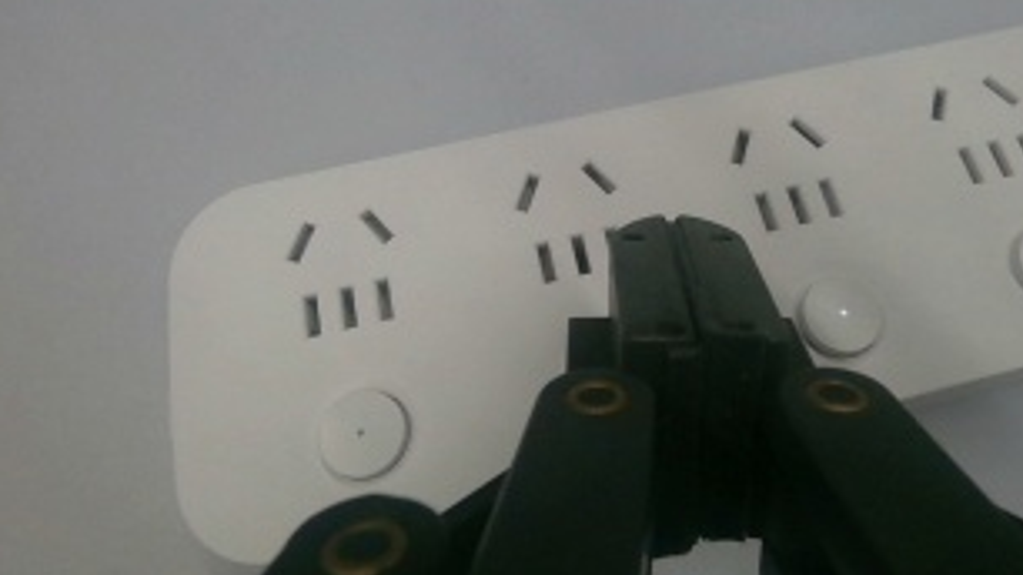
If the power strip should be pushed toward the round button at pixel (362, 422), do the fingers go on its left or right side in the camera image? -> right
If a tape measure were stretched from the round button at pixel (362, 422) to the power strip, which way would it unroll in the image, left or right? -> right
